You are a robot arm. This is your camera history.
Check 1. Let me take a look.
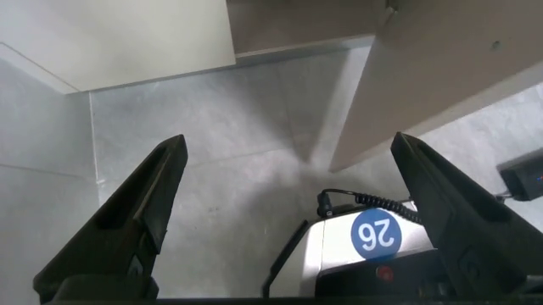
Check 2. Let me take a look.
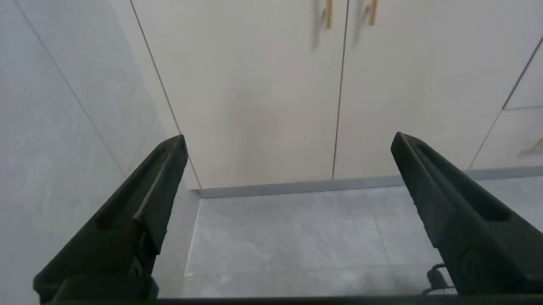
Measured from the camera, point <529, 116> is 0.63 meters away.
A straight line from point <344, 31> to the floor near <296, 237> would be 0.57 meters long.
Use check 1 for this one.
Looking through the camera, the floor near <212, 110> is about 0.80 meters away.
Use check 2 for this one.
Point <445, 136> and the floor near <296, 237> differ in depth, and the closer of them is point <445, 136>.
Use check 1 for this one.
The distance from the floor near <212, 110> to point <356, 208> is 0.48 meters.
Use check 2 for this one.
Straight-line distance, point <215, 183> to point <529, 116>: 0.79 meters.
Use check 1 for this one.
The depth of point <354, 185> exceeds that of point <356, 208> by 0.24 meters.
